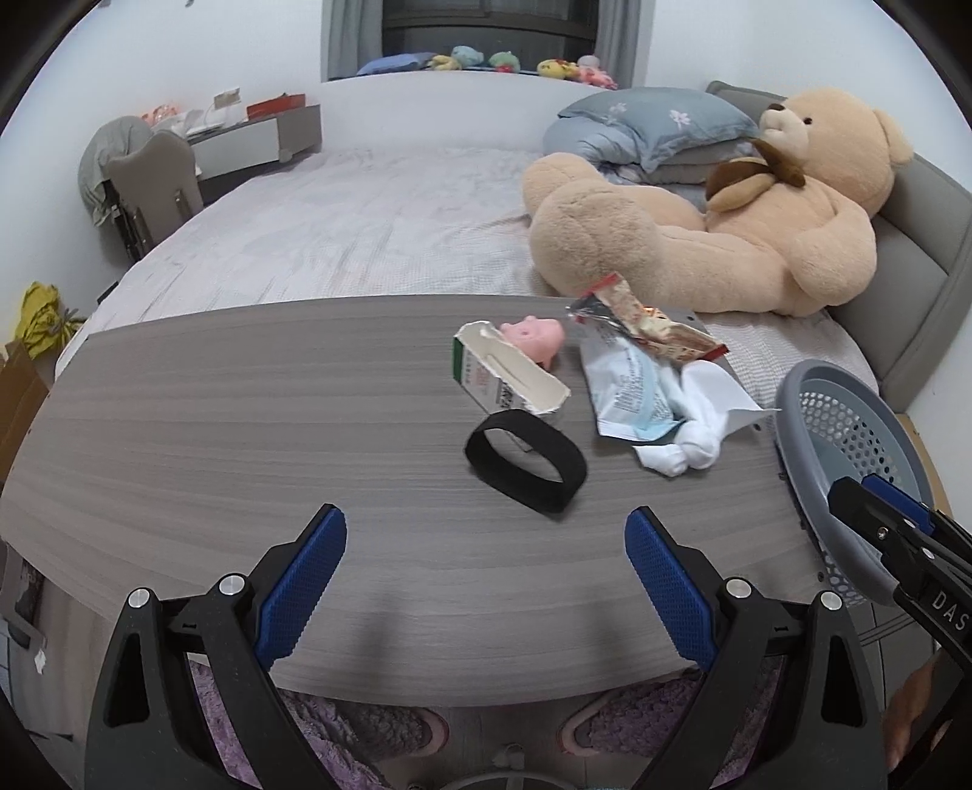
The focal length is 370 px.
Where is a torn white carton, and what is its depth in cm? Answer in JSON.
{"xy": [510, 377], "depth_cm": 20.9}
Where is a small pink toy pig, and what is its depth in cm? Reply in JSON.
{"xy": [535, 338], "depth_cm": 25.1}
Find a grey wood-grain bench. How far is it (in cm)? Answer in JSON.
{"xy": [212, 438], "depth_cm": 20.6}
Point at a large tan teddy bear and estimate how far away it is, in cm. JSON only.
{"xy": [717, 206], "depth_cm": 61.9}
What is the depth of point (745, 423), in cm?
22.5
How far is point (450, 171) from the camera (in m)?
1.037
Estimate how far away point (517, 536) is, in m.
0.185
